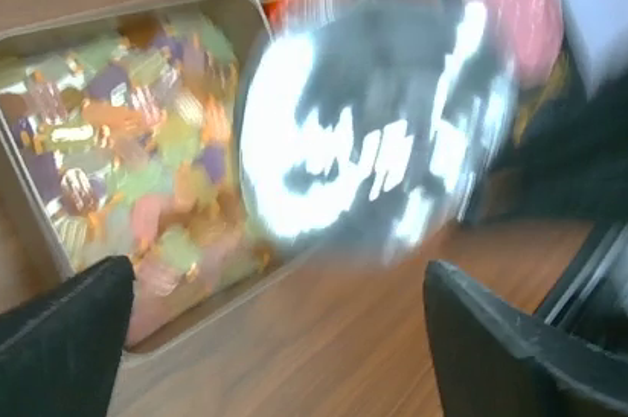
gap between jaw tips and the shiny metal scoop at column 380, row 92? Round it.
Approximately 6 cm.
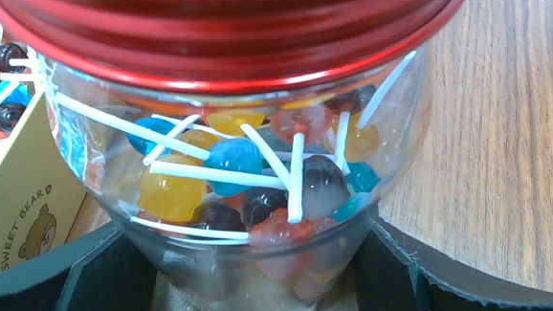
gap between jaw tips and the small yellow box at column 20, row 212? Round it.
Approximately 8 cm.
